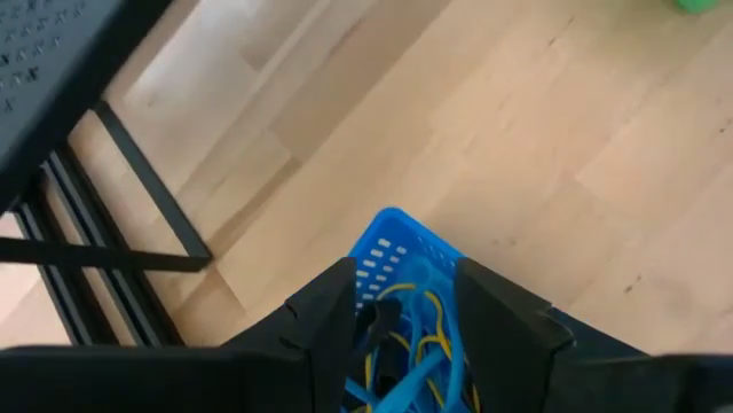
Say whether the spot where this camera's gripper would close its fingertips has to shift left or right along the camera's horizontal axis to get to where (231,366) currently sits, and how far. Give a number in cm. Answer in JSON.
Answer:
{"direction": "left", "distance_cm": 2.3}

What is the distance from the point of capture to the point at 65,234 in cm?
35.3

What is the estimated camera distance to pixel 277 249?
273mm

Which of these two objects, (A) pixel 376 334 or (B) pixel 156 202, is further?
(B) pixel 156 202

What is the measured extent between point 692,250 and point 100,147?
0.473m

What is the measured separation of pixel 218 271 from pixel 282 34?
0.199m

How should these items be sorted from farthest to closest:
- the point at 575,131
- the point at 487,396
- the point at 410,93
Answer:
the point at 410,93 > the point at 575,131 > the point at 487,396

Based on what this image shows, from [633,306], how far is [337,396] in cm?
18.4

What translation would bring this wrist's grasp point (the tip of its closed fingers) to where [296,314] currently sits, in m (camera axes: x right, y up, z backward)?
(-0.024, 0.000, 0.040)

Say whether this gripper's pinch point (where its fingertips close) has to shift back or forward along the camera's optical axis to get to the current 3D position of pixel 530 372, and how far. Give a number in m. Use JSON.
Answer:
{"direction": "back", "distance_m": 0.045}

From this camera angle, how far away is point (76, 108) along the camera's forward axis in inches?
5.80

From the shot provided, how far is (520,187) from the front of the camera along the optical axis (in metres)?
0.222

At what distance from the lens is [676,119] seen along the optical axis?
200mm

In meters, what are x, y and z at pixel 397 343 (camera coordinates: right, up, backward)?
(0.016, -0.077, -0.214)

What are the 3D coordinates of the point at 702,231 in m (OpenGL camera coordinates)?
(0.170, -0.011, -0.188)

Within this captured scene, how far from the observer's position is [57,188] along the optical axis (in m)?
0.346

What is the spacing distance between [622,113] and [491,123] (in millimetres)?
71

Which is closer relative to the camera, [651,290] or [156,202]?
[651,290]

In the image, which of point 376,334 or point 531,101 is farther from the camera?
point 531,101

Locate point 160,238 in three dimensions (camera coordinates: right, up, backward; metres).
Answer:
(-0.178, -0.024, -0.314)

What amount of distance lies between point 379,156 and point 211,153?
0.494 feet

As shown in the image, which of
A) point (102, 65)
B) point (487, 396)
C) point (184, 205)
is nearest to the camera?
point (487, 396)

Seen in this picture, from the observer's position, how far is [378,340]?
207mm

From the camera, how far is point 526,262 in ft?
0.702

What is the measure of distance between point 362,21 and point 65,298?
13.35 inches

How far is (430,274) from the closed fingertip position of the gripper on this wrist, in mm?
124

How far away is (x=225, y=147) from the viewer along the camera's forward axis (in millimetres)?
307
